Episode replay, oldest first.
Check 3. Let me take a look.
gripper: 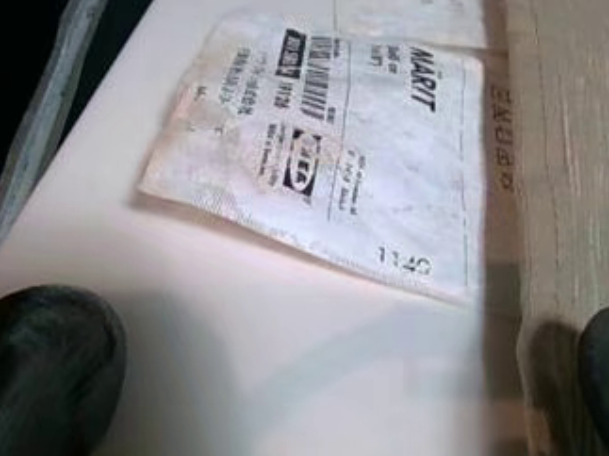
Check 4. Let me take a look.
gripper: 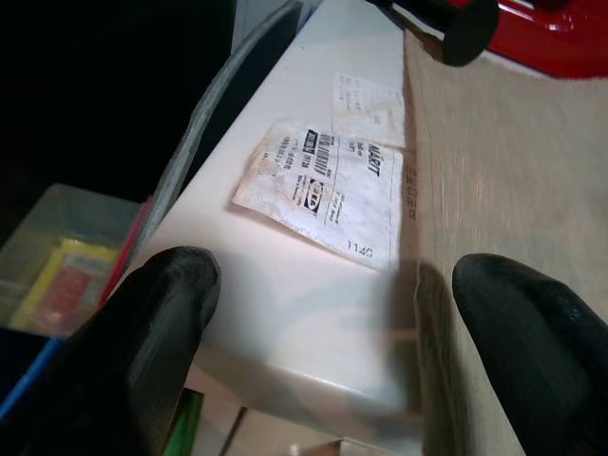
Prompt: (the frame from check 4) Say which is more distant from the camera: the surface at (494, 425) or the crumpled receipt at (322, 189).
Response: The crumpled receipt at (322, 189).

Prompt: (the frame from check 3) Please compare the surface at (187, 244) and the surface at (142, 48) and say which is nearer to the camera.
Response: The surface at (187, 244).

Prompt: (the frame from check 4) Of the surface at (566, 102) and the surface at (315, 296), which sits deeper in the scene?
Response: The surface at (566, 102).

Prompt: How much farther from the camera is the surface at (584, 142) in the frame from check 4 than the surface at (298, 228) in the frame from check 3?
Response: 11.2cm.

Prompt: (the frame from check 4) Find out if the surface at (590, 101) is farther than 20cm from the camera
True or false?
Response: True.

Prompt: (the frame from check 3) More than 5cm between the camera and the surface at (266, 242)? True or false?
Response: True.

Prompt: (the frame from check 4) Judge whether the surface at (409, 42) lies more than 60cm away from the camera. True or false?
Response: False.

